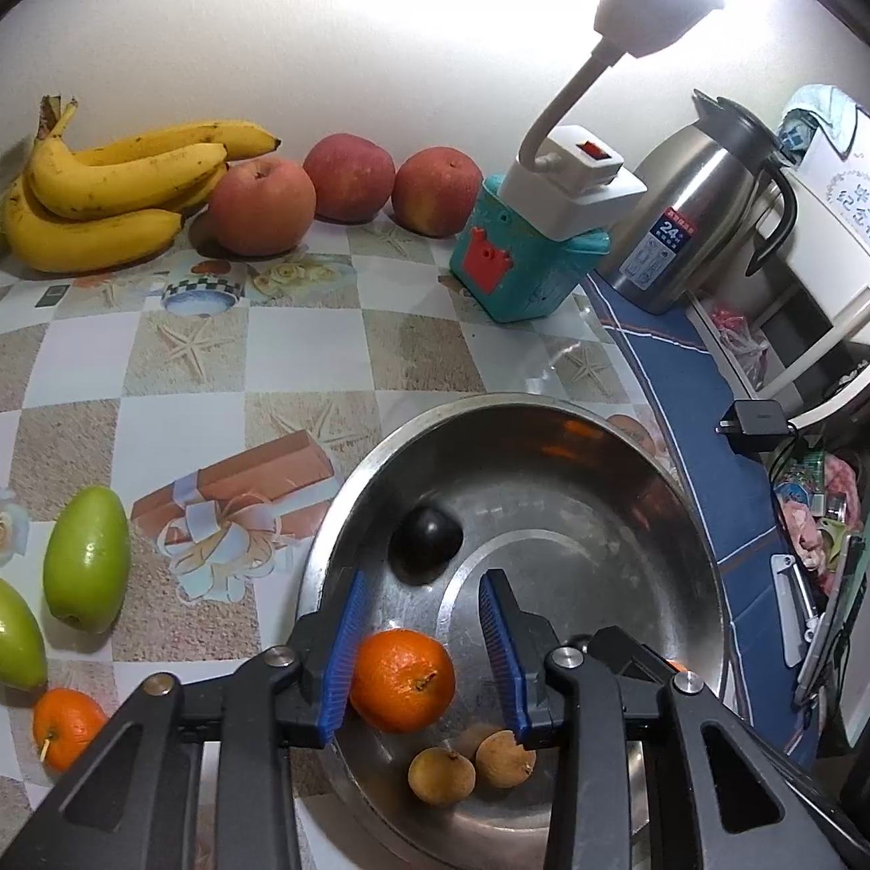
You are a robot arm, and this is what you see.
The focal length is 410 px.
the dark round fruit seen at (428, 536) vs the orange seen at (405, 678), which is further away The dark round fruit.
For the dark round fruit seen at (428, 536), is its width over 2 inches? No.
